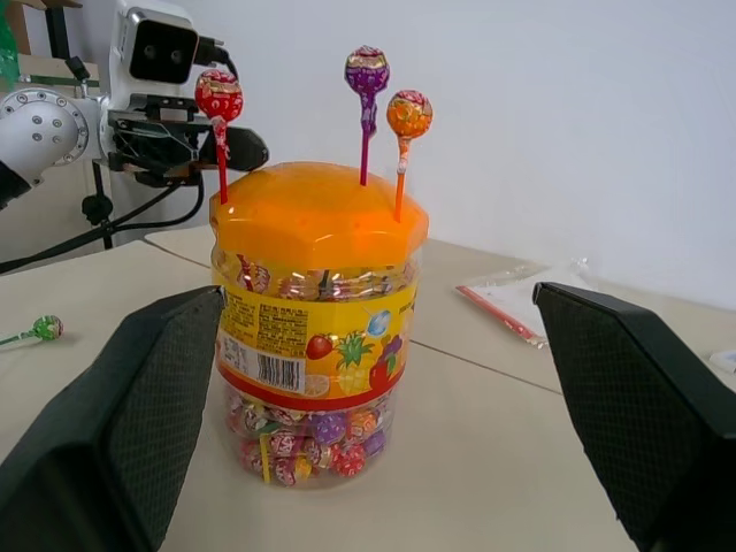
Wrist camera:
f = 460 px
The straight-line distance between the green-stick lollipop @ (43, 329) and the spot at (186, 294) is 15.6 inches.
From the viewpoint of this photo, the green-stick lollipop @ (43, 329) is 15.7 inches away.
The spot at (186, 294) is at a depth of 3.6 inches.
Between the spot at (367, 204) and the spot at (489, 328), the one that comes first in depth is the spot at (367, 204).
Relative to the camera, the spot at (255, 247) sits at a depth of 8.8 inches.
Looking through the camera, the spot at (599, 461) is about 3.0 inches away.
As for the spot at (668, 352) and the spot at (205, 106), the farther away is the spot at (205, 106).
